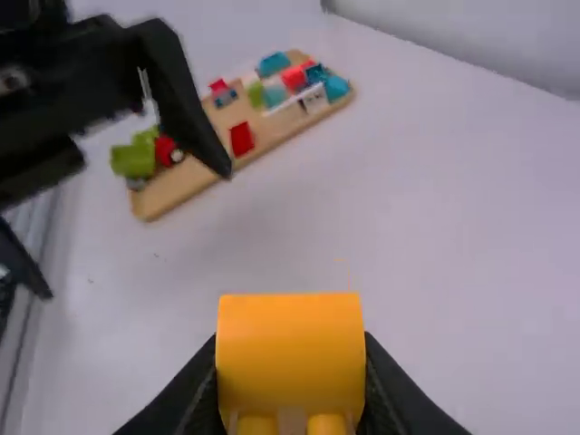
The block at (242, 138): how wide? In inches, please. Close to 1.3 inches.
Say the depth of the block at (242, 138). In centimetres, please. Its depth is about 51.1 centimetres.
